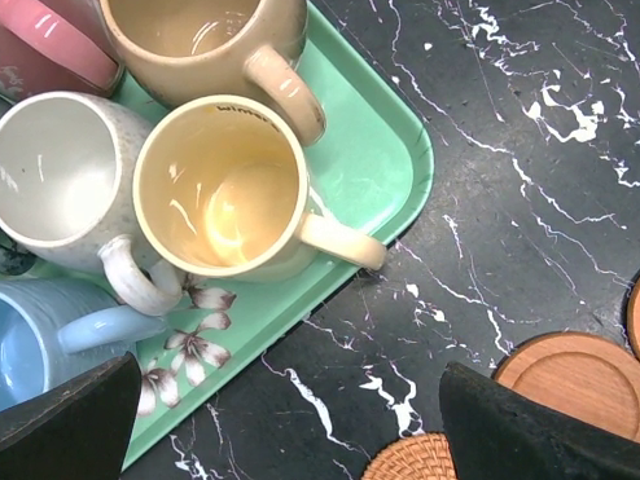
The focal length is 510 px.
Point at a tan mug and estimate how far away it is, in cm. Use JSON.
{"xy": [226, 197], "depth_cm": 31.2}
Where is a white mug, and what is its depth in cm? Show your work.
Location: (61, 152)
Opposite edges: (59, 264), (140, 116)
Span in the image = √((140 - 59)² + (264 - 116)²) = 169 px
Physical span ≈ 8.8 cm
Distance from the camera = focal length · physical span / span in the image = 510 · 8.8 / 169 = 26.6 cm
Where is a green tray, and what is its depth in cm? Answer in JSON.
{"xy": [372, 161], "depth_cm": 30.6}
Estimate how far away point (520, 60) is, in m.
0.294
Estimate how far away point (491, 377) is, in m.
0.299
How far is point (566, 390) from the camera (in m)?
0.286
